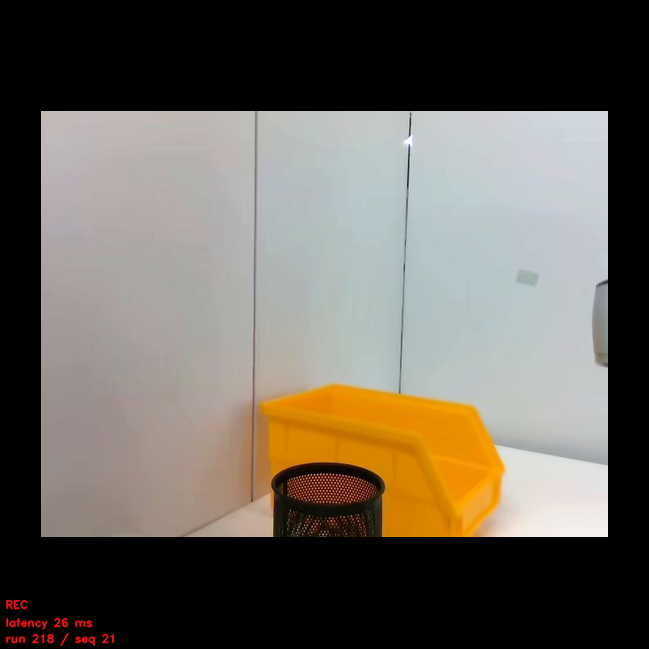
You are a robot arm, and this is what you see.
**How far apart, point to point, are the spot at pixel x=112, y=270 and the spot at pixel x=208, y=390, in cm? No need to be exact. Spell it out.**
Sixteen centimetres.

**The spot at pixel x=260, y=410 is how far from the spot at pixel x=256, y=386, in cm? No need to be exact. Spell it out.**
Three centimetres.

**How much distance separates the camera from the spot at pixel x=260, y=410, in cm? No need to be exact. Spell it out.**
Sixty centimetres.

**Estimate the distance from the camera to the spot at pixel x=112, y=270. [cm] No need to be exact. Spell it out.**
Forty-three centimetres.

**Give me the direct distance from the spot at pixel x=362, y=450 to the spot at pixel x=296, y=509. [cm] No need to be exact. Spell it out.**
Fifteen centimetres.

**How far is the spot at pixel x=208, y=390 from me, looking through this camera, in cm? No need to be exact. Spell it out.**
Fifty-three centimetres.

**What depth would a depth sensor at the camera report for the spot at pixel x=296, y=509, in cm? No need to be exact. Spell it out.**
Thirty-six centimetres.

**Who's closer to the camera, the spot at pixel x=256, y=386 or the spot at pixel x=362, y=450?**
The spot at pixel x=362, y=450.

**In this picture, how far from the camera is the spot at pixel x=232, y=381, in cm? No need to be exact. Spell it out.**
Fifty-six centimetres.

